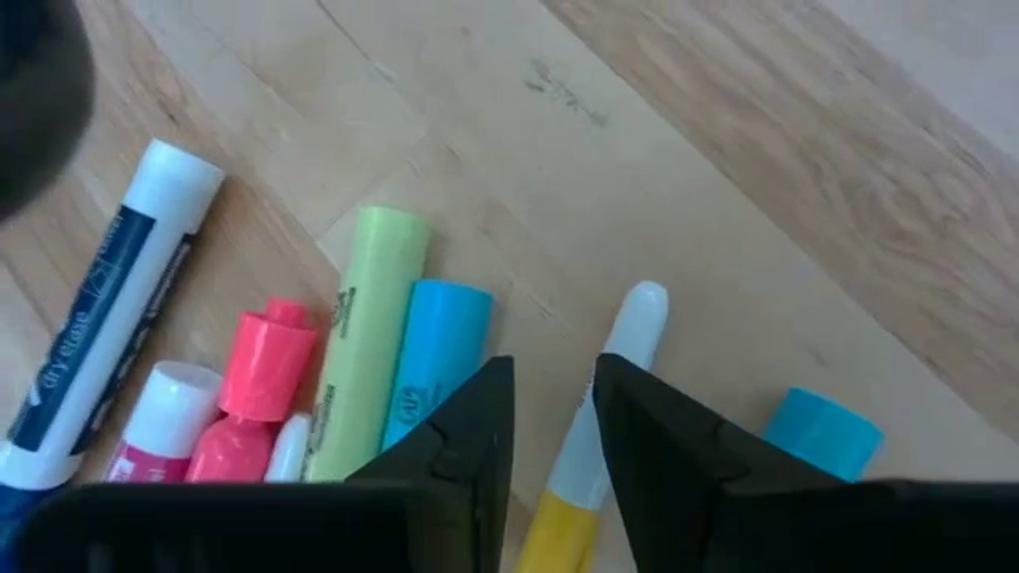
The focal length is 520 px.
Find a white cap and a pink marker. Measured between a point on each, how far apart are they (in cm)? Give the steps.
White cap: at (175, 408), depth: about 11.9 cm
Pink marker: at (274, 343), depth: about 11.8 cm
Offset across the image: about 2.8 cm
Depth offset = 11.9 - 11.8 = 0.1 cm
Straight-line distance = sqrt(offset across the image^2 + depth offset^2) = sqrt(2.8^2 + 0.1^2) = 2.8 cm
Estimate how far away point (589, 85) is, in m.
0.125
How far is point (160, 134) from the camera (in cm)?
14.3
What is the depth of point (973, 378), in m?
0.107
